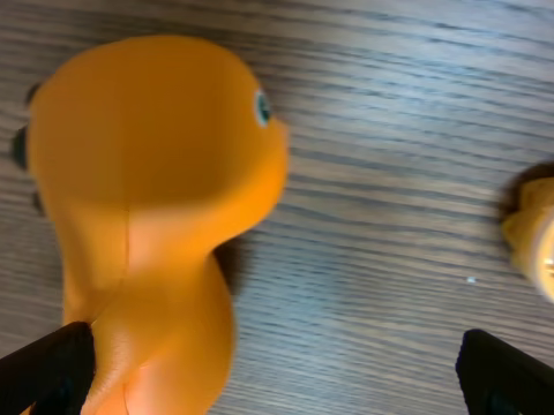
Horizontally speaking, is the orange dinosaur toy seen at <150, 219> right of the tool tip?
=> no
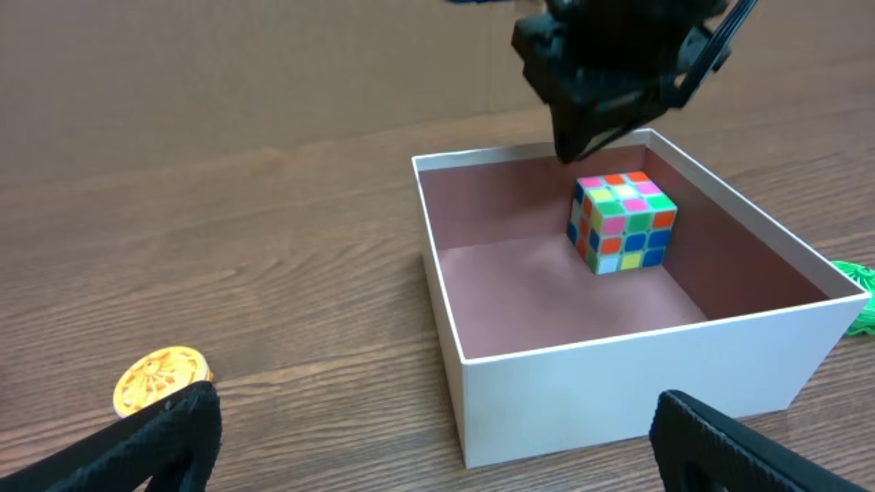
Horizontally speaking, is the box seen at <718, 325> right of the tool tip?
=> yes
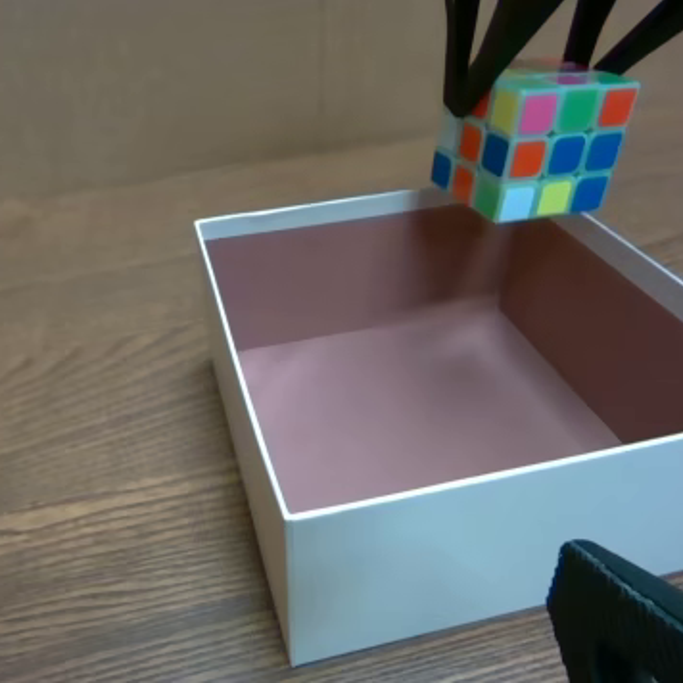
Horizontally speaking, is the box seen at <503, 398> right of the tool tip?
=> yes
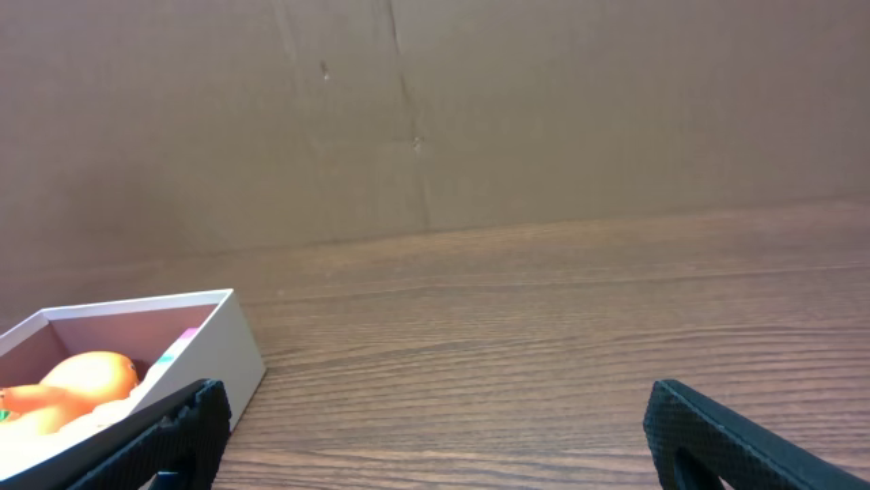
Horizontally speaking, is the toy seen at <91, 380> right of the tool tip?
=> no
